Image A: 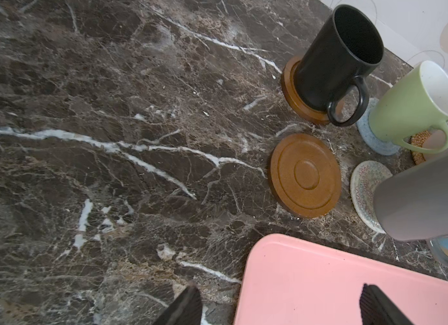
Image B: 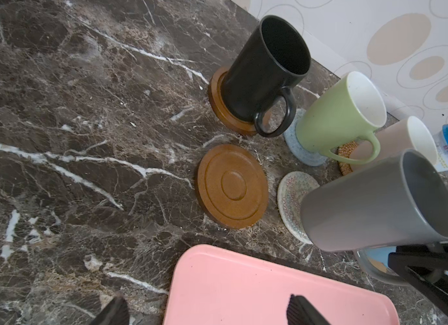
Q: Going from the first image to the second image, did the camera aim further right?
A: Yes.
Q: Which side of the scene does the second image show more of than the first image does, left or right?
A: Right.
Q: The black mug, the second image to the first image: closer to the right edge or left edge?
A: Right edge.
